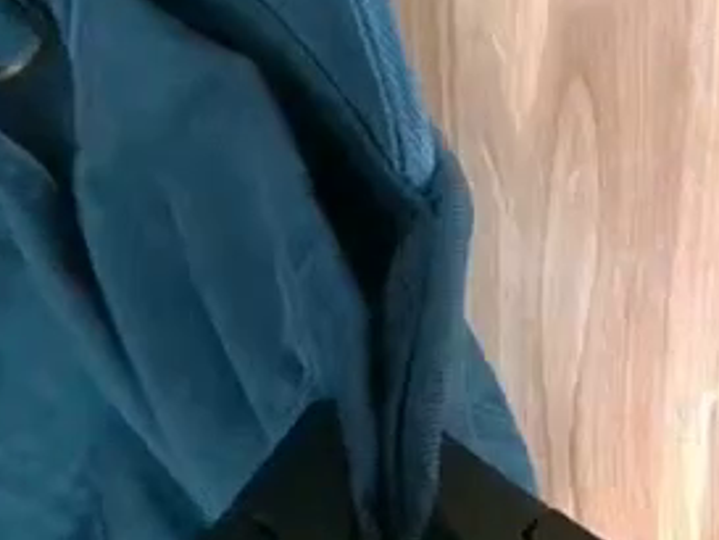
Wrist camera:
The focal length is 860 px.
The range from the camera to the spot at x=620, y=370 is 164 millimetres.
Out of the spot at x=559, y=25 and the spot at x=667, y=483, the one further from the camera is the spot at x=667, y=483.
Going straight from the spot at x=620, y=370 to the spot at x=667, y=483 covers 26 millimetres.
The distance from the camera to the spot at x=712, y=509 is 169 millimetres.
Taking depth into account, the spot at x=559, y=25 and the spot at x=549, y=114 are 15 millimetres apart.
